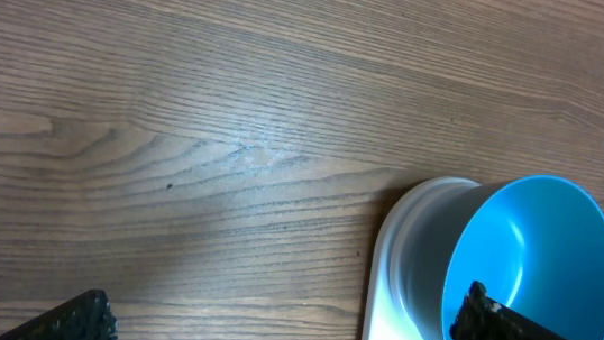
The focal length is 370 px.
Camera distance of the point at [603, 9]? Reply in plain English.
I'd estimate 43.5 centimeters.
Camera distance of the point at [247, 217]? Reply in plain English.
I'd estimate 28.4 centimeters.
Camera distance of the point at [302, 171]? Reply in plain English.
I'd estimate 30.1 centimeters.
